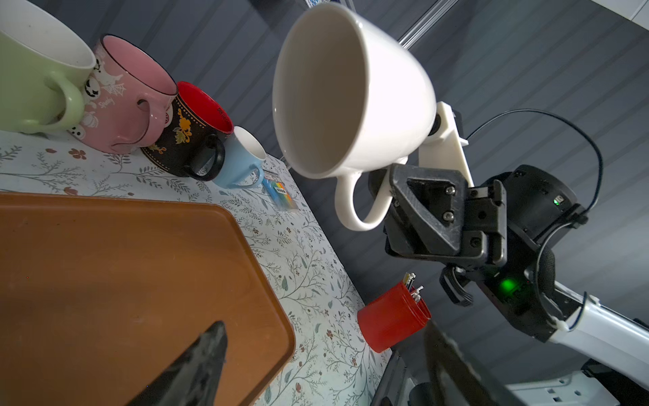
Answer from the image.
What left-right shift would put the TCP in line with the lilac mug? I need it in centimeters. Left by 23.0 cm
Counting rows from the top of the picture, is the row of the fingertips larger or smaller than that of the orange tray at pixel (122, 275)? Larger
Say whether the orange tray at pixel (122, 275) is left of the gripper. Yep
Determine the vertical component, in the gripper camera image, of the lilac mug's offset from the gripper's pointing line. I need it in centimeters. Up by 7.7 cm
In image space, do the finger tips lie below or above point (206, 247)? Below
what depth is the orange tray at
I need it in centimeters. 23.9 cm
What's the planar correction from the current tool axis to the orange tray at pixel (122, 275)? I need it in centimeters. Left by 21.0 cm; down by 8.3 cm
